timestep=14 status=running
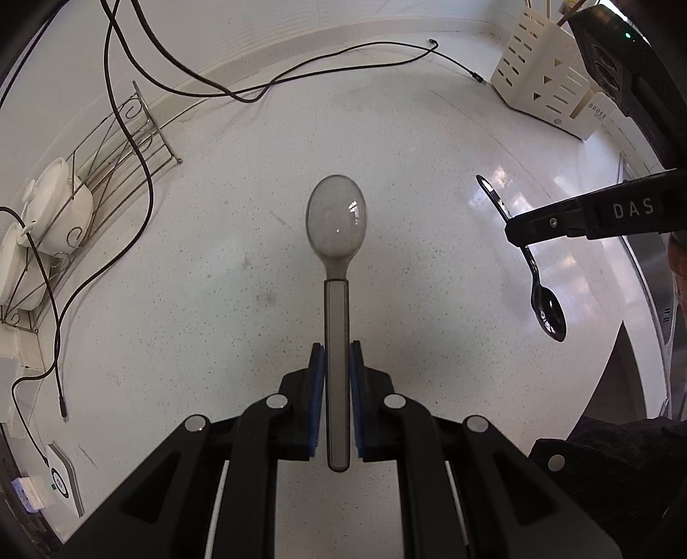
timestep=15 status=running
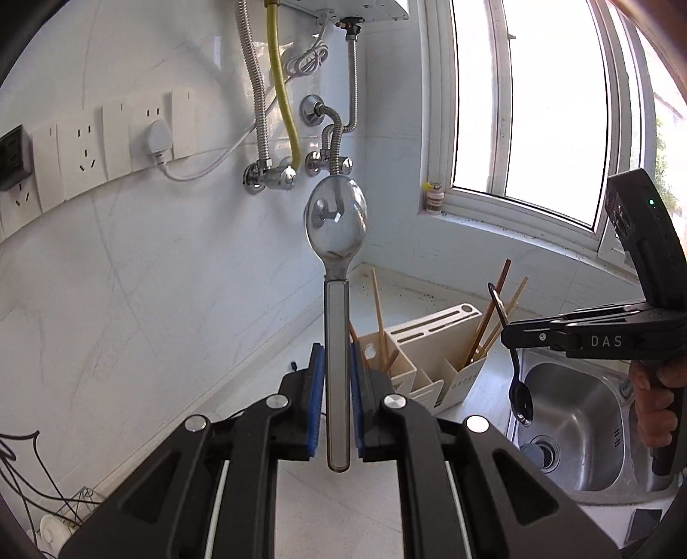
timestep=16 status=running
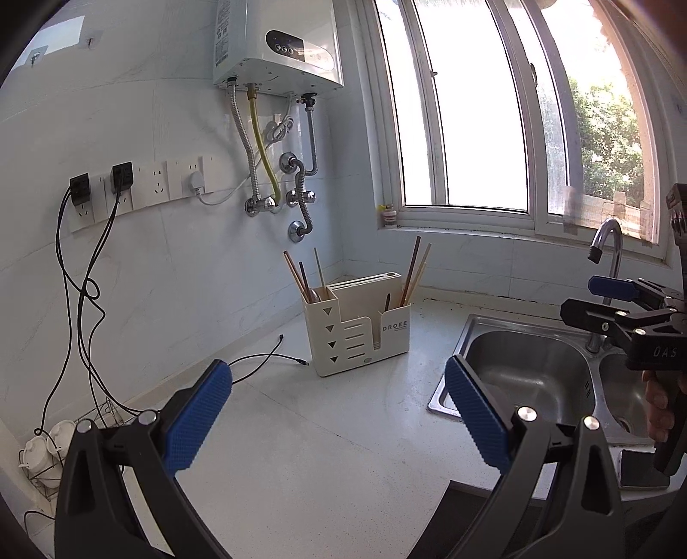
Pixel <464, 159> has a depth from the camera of 28.0 inches.
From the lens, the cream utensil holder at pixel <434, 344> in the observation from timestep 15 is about 13.5 inches away.
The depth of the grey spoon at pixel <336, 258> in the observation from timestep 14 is 5.2 inches.
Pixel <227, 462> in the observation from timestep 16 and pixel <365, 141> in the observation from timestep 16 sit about 35.5 inches from each other.
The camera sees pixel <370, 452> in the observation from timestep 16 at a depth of 13.5 inches.
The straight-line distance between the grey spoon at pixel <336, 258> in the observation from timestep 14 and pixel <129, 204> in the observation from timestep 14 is 9.7 inches.
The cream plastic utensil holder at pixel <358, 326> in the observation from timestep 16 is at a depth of 19.9 inches.
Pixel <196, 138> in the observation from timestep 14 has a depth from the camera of 8.9 inches.
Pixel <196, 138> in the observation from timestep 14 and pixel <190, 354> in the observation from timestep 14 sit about 8.9 inches from each other.
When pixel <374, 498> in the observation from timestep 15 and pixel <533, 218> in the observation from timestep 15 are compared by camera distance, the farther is pixel <533, 218> in the observation from timestep 15.
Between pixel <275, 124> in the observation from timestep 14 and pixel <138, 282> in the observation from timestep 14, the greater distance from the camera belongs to pixel <275, 124> in the observation from timestep 14.
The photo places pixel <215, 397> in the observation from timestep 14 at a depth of 6.5 inches.
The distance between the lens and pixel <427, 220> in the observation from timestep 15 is 24.3 inches.
